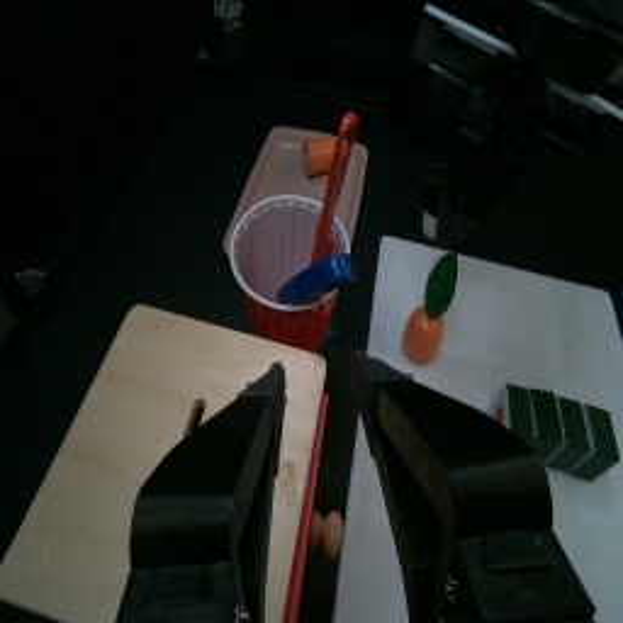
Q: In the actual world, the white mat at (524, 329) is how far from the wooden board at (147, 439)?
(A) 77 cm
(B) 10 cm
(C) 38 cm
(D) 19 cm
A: C
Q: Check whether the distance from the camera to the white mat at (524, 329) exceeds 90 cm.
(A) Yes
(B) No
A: B
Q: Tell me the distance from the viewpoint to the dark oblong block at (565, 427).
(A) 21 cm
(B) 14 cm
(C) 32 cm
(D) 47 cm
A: C
